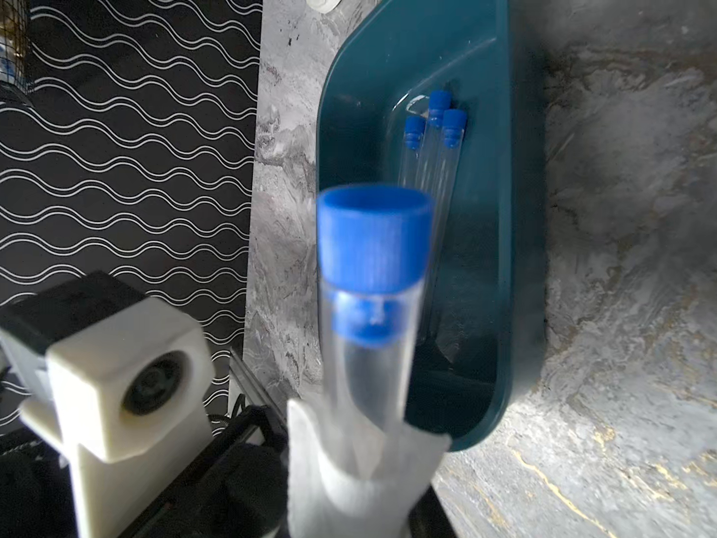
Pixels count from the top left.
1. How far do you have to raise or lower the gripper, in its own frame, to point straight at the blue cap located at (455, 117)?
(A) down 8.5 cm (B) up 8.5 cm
(B)
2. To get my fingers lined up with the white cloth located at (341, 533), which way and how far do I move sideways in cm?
Left 0.7 cm.
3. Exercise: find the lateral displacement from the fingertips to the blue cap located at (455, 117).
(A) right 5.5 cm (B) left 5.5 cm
(A)
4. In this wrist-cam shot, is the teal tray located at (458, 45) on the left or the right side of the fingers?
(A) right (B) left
(A)
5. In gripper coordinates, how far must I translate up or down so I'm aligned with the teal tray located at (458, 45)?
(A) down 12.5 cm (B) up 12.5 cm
(B)
